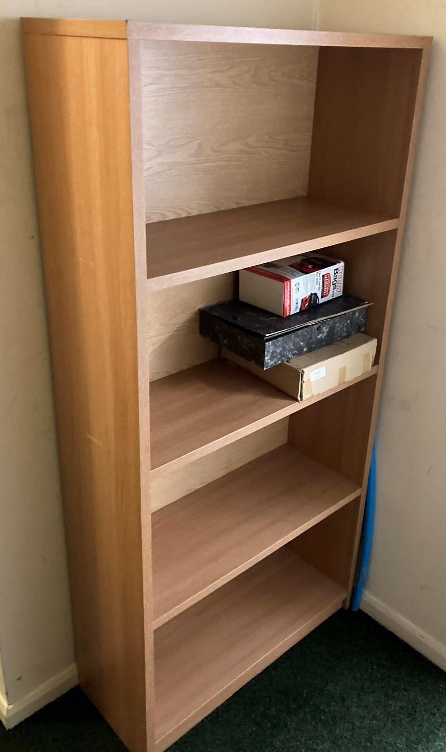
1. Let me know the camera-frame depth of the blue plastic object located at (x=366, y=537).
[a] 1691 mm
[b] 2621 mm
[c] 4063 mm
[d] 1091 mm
b
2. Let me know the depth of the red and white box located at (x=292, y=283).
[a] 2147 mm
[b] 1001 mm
a
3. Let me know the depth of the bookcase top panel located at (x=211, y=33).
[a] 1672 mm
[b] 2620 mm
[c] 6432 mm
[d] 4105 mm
a
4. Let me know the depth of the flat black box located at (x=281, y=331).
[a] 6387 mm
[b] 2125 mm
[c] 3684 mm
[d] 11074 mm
b
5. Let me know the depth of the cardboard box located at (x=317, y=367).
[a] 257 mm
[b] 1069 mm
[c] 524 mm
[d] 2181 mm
d
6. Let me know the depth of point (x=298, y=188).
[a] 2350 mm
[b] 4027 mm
a
